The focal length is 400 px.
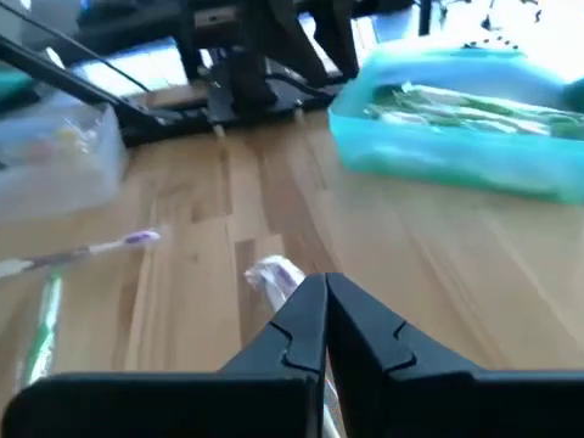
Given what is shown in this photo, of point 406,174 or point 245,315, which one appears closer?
point 245,315

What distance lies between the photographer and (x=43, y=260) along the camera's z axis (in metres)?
0.386

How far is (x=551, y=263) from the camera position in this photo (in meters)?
0.306

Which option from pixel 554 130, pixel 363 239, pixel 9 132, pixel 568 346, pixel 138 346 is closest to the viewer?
pixel 568 346

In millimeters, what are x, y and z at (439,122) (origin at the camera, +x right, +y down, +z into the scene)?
(166, -109, 443)

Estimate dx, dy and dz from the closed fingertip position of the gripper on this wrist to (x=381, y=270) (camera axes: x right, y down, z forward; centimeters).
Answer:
(6.2, 2.4, 21.5)

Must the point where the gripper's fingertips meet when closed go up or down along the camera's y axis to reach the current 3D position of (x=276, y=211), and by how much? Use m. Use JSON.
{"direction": "up", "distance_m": 0.026}

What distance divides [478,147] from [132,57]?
709 millimetres

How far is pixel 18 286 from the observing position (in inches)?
14.33

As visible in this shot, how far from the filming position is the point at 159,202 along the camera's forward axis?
430 mm

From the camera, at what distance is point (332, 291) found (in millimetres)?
91

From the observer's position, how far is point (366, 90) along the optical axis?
0.485m

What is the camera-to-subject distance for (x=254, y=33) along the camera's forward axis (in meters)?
0.307

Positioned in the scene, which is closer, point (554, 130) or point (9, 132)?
point (554, 130)

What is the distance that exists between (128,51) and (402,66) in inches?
22.75

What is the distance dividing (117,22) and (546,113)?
755 millimetres

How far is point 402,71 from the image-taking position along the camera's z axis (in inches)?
20.15

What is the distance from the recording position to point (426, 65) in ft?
1.670

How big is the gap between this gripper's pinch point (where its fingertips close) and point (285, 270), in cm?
20.7

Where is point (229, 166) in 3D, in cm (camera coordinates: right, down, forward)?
(-7.3, -6.2, 46.5)

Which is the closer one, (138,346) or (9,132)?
(138,346)

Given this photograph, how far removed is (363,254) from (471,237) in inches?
3.68

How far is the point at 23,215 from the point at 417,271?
41.9 cm

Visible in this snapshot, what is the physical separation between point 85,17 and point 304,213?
68.9cm

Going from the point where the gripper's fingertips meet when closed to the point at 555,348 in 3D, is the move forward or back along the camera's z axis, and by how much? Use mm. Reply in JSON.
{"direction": "forward", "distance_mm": 148}

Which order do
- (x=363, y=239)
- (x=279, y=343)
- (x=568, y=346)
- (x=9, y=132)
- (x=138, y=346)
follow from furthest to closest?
(x=9, y=132) > (x=363, y=239) > (x=138, y=346) > (x=568, y=346) > (x=279, y=343)

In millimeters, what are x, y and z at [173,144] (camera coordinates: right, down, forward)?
(-156, -99, 521)
